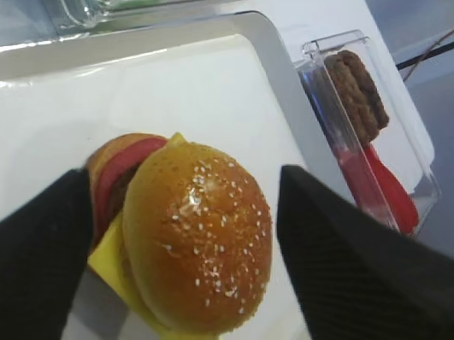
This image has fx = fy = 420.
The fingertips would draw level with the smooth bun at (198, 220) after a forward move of 45 mm.
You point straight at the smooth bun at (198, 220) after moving 7 mm to the right and 36 mm down.
